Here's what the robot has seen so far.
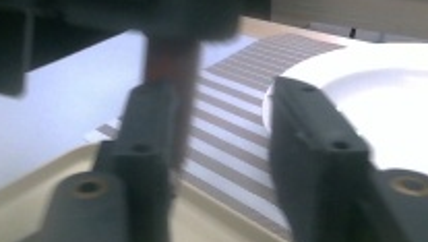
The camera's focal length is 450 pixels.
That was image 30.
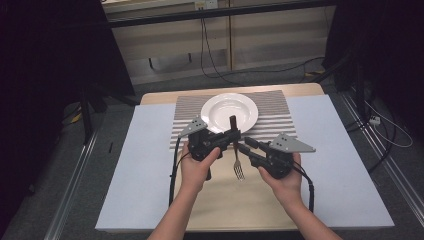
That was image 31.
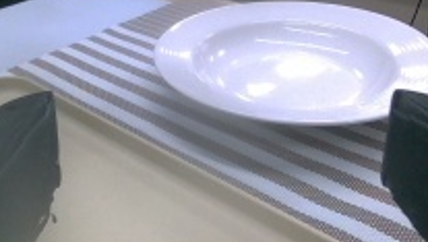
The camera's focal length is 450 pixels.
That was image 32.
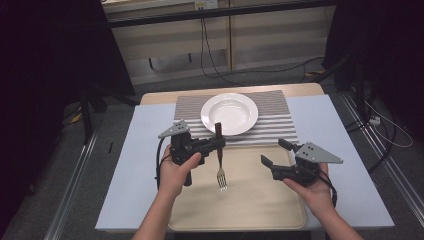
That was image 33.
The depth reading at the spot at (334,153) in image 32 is 0.29 m.
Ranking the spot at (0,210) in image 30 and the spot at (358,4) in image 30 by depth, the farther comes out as the spot at (358,4) in image 30.
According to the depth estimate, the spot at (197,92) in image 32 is 0.30 m from the camera.
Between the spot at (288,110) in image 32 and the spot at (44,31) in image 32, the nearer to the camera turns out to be the spot at (288,110) in image 32.
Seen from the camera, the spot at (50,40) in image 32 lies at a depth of 0.46 m.
